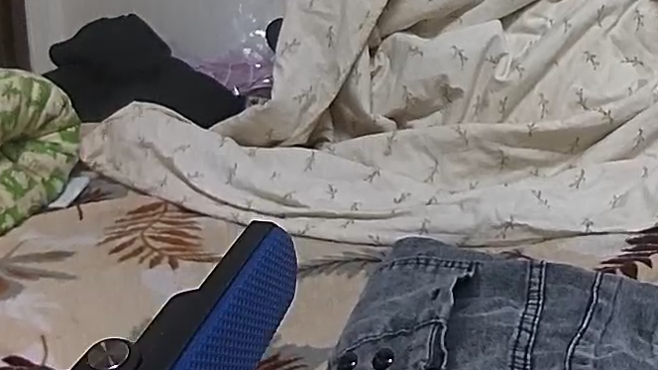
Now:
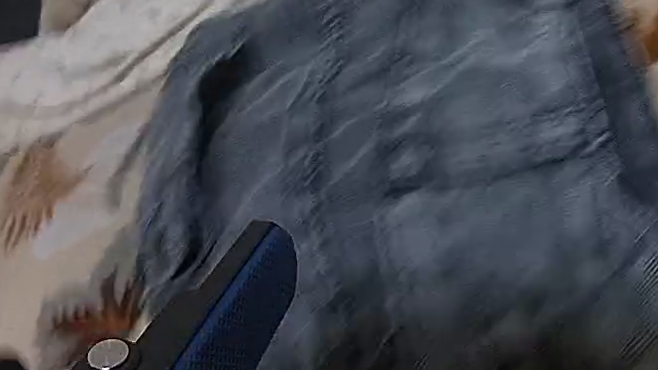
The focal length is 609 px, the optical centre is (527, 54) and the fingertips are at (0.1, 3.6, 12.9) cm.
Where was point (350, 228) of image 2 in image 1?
out of view
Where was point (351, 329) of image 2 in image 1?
out of view
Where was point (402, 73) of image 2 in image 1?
[581, 341]
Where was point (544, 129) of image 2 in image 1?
out of view
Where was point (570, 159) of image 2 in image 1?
out of view
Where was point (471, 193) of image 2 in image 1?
out of view
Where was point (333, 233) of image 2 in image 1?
out of view
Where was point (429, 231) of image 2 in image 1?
out of view
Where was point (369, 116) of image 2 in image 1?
[560, 353]
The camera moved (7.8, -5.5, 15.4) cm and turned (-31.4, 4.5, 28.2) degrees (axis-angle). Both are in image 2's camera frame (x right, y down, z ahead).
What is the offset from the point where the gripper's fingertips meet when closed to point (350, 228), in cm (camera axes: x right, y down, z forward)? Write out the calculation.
Same point in image 1: out of view, so can't triangulate
Depth: about 16.6 cm
Right of the camera: about -5.1 cm
Down from the camera: about 5.0 cm
From the fingertips = (right, down, depth) - fingertips = (-5.1, 5.0, 16.6) - (0.1, 3.6, 12.9) = (-5.2, 1.4, 3.7) cm
If I closed now, would that point be between the fingertips? no
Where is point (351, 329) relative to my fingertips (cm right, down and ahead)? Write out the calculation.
Same point in image 1: out of view, so can't triangulate
Depth: about 15.3 cm
Right of the camera: about -4.9 cm
Down from the camera: about 7.7 cm
From the fingertips = (right, down, depth) - fingertips = (-4.9, 7.7, 15.3) - (0.1, 3.6, 12.9) = (-5.0, 4.1, 2.4) cm
If I closed now, would that point be between the fingertips? no
